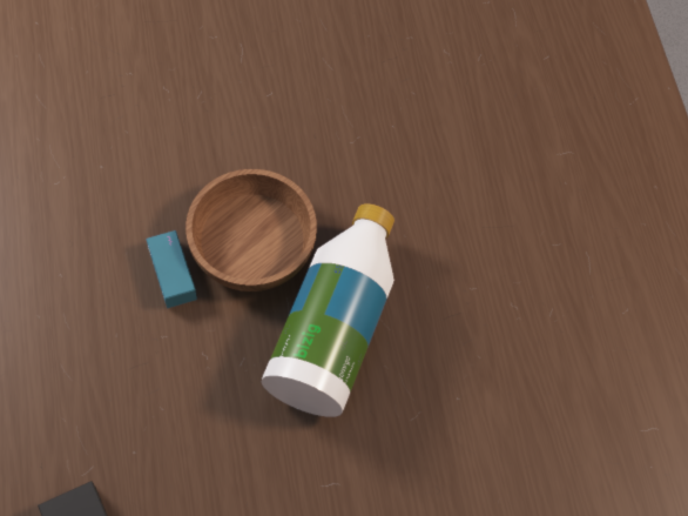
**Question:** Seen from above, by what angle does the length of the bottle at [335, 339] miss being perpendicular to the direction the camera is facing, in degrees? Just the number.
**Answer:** 70

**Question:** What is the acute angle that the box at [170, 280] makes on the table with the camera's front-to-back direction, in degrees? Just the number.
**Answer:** 24

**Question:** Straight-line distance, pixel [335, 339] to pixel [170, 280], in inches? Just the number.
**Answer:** 5.7

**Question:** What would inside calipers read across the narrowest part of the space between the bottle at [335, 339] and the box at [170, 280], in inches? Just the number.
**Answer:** 3.0

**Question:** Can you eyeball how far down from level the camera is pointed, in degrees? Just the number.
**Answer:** 64

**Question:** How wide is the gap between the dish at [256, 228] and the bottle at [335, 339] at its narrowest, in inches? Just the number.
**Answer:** 0.2

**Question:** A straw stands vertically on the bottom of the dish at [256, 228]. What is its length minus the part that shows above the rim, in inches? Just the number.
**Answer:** 0.9

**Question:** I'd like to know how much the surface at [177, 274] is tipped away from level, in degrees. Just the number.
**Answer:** 0

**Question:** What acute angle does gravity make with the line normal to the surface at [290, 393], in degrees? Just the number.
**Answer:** 90

